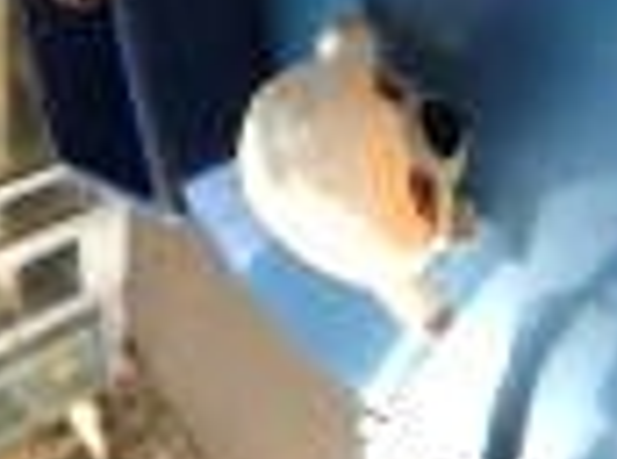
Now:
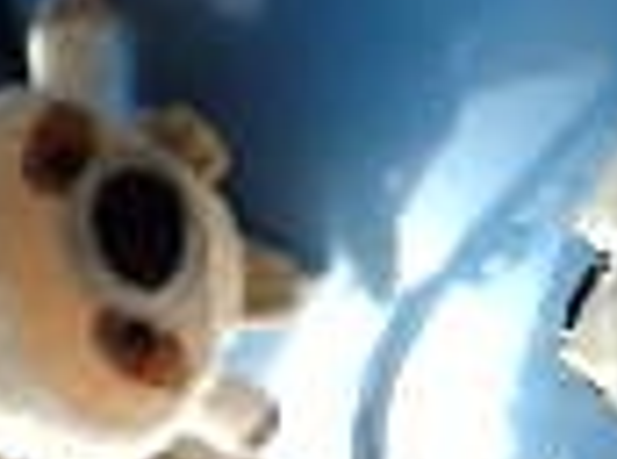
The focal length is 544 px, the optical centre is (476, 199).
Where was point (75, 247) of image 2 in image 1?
[414, 146]
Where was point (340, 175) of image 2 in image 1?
[531, 155]
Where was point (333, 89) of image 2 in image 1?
[538, 99]
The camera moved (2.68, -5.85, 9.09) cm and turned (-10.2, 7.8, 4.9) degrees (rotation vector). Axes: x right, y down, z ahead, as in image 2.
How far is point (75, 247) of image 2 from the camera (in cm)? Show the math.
Same point in image 1: (414, 146)
Lens distortion: too large to triangulate
Estimated depth ≈ 9.0 cm
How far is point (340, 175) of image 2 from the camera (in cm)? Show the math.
Same point in image 1: (531, 155)
Lens distortion: small
Without the rotation = (531, 155) rotated by (10.2, -7.8, -4.9) degrees = (449, 54)
Parallax in y = 54 − 175 = -121 px
Pixels from centre = 54 − 199 = -145 px
Depth = (focal length × move down − pixels from centre × move ahead) ÷ parallax = (544 × (-5.85) − (-145) × 9.09) ÷ (-121) = (-3182.4 − (-1318.05)) ÷ (-121) = -1864.35 ÷ (-121) = 15.4 cm
